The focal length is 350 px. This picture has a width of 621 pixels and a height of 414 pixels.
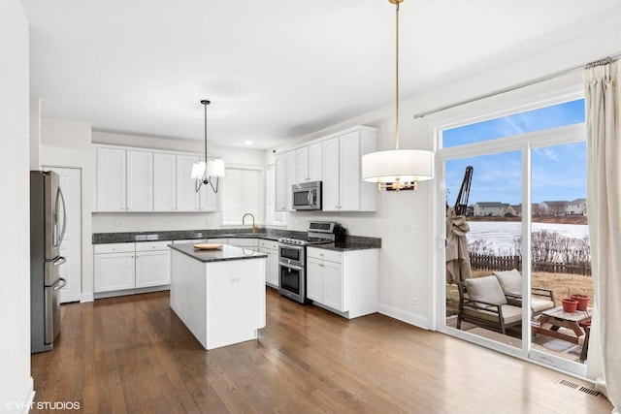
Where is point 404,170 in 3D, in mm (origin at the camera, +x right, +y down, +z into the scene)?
(527, -208, 1964)

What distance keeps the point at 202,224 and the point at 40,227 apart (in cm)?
335

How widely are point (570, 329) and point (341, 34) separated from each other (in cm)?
305

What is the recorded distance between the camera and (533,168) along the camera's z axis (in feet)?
10.1

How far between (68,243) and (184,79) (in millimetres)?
3200

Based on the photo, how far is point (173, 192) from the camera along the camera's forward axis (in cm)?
607

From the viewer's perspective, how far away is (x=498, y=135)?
10.9 feet

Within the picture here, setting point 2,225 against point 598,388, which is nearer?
point 2,225

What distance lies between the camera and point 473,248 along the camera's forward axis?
3580mm

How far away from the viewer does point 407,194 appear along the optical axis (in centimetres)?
417

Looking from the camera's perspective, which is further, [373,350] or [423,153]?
[373,350]

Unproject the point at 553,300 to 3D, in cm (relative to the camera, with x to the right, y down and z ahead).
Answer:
(208, 80, 299)

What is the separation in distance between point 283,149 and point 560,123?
452cm

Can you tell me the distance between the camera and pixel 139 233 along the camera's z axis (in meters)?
6.02

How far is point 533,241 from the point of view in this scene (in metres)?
3.09

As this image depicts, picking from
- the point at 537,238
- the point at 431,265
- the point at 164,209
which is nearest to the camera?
the point at 537,238

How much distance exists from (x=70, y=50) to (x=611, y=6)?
405cm

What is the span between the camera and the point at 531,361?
3059 millimetres

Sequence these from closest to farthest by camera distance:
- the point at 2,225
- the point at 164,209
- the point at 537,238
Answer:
1. the point at 2,225
2. the point at 537,238
3. the point at 164,209

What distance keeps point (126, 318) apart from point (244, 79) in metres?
3.24

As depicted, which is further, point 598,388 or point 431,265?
point 431,265

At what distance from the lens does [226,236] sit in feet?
20.8

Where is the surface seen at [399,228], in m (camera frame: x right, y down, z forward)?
(1.09, 0.26, 4.29)
